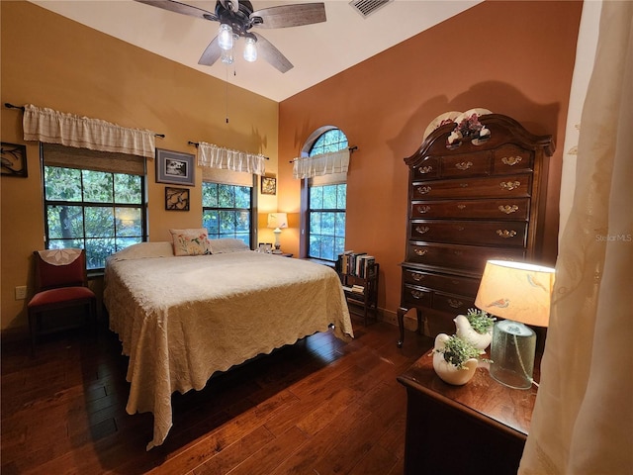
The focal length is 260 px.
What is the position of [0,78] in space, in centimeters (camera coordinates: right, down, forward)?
(-297, -149, 248)

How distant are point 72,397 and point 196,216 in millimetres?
2434

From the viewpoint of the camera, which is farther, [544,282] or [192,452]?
[192,452]

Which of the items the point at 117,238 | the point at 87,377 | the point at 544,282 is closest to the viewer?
the point at 544,282

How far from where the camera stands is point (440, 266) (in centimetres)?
228

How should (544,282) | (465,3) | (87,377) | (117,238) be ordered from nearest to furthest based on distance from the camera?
(544,282), (87,377), (465,3), (117,238)

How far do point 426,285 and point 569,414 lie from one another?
199cm

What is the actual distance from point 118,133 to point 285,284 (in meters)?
2.77

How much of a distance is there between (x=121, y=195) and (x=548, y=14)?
4.63m

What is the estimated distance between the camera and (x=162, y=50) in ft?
10.8

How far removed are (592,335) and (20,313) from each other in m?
4.14

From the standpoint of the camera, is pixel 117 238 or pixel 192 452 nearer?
pixel 192 452

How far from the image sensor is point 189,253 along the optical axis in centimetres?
329

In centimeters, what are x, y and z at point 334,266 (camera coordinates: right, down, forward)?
(26, 42, 378)

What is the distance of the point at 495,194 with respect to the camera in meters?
2.00

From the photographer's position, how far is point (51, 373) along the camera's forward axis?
2082mm

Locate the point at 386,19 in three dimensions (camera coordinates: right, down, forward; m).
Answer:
(0.70, -2.20, 2.66)

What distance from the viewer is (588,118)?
1.42 ft

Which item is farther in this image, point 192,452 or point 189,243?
point 189,243

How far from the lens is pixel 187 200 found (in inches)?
146

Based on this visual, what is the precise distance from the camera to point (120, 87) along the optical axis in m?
3.11

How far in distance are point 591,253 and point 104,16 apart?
4207 millimetres

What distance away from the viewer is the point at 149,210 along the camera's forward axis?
3.39 m
